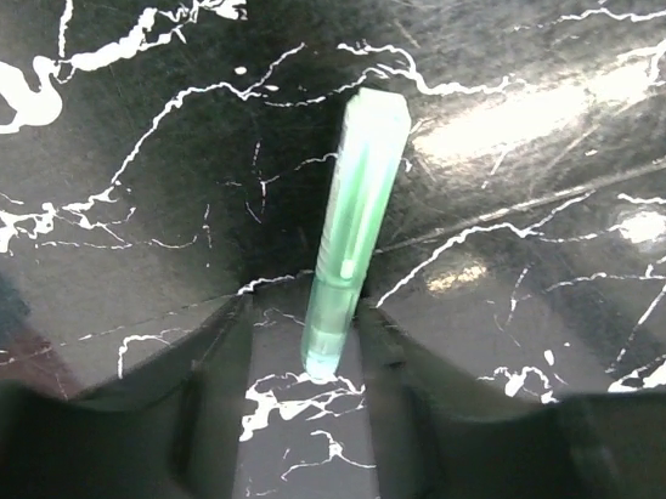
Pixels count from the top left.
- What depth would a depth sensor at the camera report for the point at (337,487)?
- Roughly 7.7 inches
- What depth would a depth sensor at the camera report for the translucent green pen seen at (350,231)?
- Roughly 4.6 inches
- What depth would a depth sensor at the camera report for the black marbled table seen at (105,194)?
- Roughly 5.3 inches
